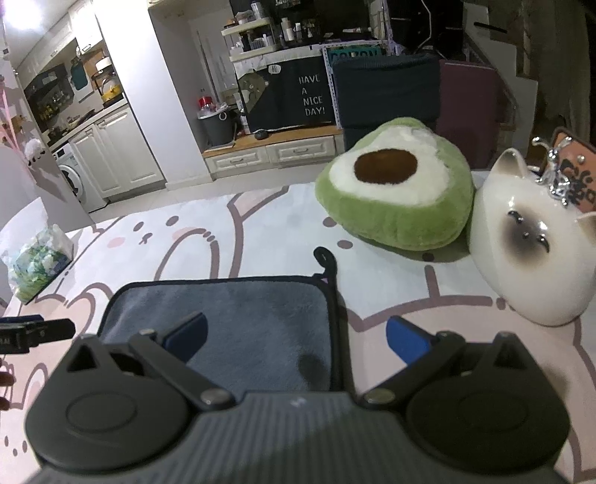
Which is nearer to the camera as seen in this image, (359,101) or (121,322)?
(121,322)

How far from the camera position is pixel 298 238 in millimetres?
335

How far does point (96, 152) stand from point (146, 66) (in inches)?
39.49

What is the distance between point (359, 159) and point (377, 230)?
81mm

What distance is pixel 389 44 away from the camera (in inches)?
49.12

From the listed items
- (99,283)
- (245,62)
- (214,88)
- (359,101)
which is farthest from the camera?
(214,88)

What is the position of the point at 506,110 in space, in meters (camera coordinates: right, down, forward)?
(1.492, -1.017, 1.364)

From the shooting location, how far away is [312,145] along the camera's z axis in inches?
71.88

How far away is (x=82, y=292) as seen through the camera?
35.6cm

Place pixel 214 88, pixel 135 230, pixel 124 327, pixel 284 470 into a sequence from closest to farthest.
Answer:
pixel 284 470, pixel 124 327, pixel 135 230, pixel 214 88

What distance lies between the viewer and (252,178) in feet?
6.48

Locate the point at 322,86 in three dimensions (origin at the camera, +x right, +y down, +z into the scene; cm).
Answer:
(16.4, -108.0, 157.1)

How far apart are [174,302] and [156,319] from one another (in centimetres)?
3.0

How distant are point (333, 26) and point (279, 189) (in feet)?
6.11

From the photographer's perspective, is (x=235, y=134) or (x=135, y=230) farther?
(x=235, y=134)

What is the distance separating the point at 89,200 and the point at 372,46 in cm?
297.3

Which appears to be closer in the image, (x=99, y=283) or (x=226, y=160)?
(x=99, y=283)

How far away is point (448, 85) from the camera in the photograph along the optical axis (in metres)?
1.15

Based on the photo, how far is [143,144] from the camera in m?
1.87

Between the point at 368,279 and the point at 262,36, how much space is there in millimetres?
1854

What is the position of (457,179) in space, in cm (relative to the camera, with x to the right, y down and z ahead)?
(15.2, -7.0, 22.6)

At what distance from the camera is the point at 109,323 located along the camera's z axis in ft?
0.93

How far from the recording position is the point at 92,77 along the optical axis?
1.41 meters
